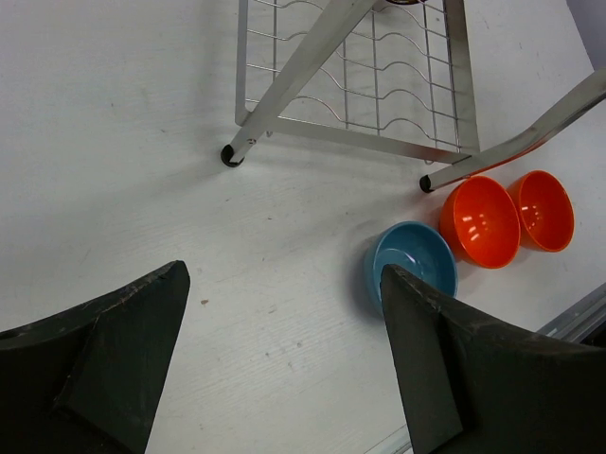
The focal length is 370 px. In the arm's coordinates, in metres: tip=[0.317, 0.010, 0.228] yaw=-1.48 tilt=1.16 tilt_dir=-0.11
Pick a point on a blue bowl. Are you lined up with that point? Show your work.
Blue bowl: pixel (411, 245)
Where the gripper would land if lowered straight down: (194, 297)
Error right in the image: about 0.243 m
Error up in the image: about 0.064 m
Image right, in the arm's axes = (cos(yaw), sin(yaw)) = (cos(-1.48), sin(-1.48)) = (0.091, -0.996)
Image up, in the arm's axes = (-sin(yaw), cos(yaw)) = (0.996, 0.091)
Move = error right * image right + error up * image up = 0.243 * (0.091, -0.996) + 0.064 * (0.996, 0.091) = (0.086, -0.236) m
New position = tip + move = (0.317, 0.010) + (0.086, -0.236) = (0.403, -0.226) m
Distance to move = sqrt(0.086^2 + (-0.236)^2) = 0.251 m
Lined up (within 0.02 m)? 0.251 >= 0.02, so no
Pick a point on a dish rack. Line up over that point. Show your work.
Dish rack: pixel (371, 75)
Where the gripper would land if lowered straight down: (194, 297)
Error right in the image: about 0.204 m
Error up in the image: about 0.286 m
Image right, in the arm's axes = (cos(yaw), sin(yaw)) = (cos(-1.48), sin(-1.48)) = (0.091, -0.996)
Image up, in the arm's axes = (-sin(yaw), cos(yaw)) = (0.996, 0.091)
Move = error right * image right + error up * image up = 0.204 * (0.091, -0.996) + 0.286 * (0.996, 0.091) = (0.303, -0.177) m
New position = tip + move = (0.317, 0.010) + (0.303, -0.177) = (0.620, -0.167) m
Distance to move = sqrt(0.303^2 + (-0.177)^2) = 0.351 m
Lined up before the move (within 0.02 m)? 0.351 >= 0.02, so no
